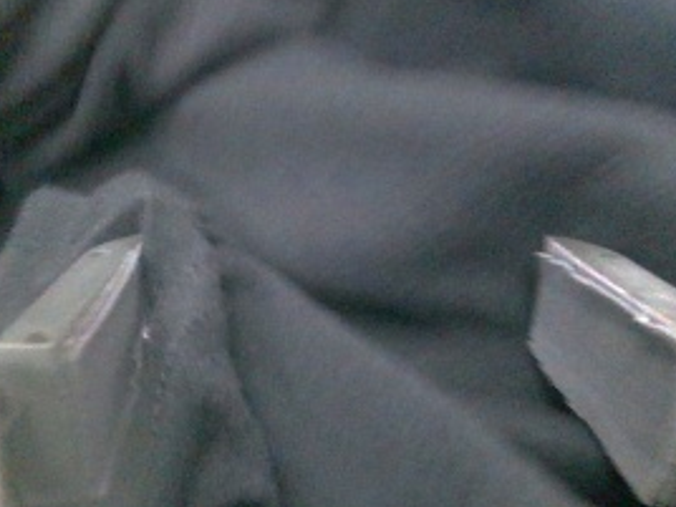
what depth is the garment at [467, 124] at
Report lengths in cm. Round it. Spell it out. Ten centimetres.
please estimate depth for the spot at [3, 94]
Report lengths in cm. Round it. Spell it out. Twelve centimetres.
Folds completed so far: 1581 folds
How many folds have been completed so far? 1581 folds
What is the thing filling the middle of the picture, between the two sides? It is a piece of dark, wrinkled fabric.
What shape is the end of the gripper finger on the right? A blocky wedge with flat faces
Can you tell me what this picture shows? A close, blurry view of dark, rumpled cloth with two grey gripper fingers reaching in from the left and right, and some of the cloth draped by the left one.
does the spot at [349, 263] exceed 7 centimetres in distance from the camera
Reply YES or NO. YES.
